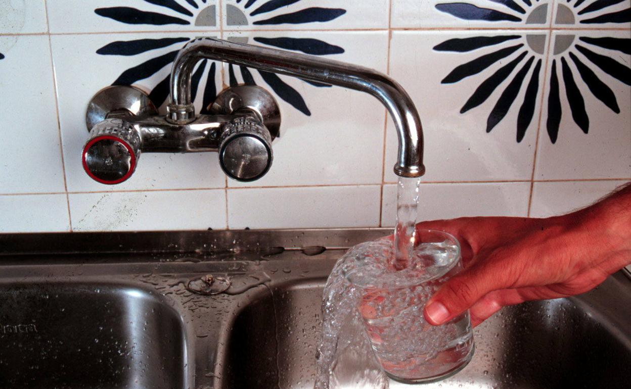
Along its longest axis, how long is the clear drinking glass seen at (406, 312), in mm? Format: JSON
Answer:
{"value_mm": 109}
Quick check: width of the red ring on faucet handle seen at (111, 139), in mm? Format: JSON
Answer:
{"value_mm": 45}
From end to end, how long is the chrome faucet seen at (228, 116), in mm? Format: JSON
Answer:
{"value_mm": 269}
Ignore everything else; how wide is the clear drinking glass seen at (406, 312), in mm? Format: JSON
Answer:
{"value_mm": 76}
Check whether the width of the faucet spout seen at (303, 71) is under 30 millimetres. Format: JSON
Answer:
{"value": true}
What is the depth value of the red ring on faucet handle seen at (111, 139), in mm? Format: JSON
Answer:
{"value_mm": 782}
